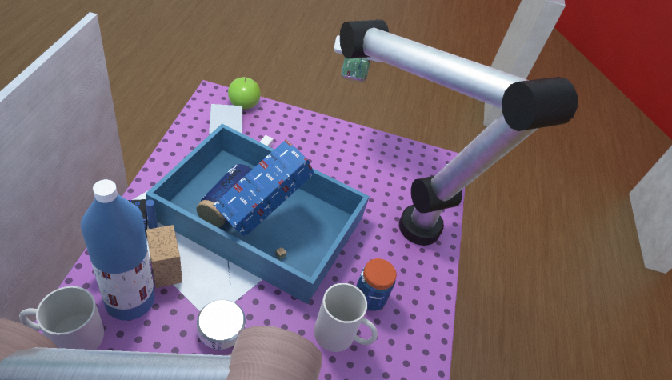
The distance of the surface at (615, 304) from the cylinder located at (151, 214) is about 209 centimeters.
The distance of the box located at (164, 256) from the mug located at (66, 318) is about 20 centimeters.
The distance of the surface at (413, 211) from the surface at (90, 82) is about 93 centimeters.
